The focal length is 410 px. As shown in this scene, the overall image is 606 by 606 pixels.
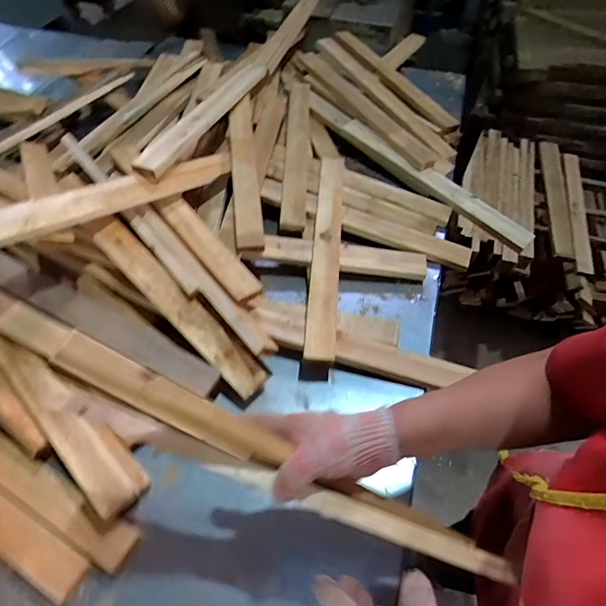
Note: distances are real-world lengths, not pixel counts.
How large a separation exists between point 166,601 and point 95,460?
0.663 feet

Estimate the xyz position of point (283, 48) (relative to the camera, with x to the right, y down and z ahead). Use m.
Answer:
(-0.067, -0.863, 1.402)

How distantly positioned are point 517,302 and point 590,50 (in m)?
0.98

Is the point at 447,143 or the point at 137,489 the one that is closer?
the point at 137,489

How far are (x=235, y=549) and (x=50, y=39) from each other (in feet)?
6.68

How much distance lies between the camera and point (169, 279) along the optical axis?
2.280 ft

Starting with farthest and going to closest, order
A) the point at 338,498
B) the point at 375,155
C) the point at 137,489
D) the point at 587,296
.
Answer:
the point at 587,296 → the point at 375,155 → the point at 137,489 → the point at 338,498

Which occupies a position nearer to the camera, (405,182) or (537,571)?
(537,571)

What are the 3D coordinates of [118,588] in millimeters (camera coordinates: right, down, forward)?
(-232, 360, 520)

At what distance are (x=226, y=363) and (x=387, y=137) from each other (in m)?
0.71

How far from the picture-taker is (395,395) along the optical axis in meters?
0.70

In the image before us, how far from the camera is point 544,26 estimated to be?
1594 millimetres

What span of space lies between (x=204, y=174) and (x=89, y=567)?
28.27 inches

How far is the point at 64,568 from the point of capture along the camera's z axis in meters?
0.52

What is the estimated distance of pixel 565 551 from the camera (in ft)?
0.88

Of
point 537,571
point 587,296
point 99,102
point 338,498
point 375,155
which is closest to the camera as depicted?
point 537,571

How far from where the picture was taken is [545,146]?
1542 mm

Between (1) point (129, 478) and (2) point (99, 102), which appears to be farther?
(2) point (99, 102)

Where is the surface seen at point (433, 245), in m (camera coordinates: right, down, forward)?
(0.274, -0.120, 0.864)

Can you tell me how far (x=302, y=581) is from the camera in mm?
528

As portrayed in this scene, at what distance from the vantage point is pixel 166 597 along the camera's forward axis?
515mm

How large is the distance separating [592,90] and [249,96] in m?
1.45

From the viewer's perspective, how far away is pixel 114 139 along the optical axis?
980 mm
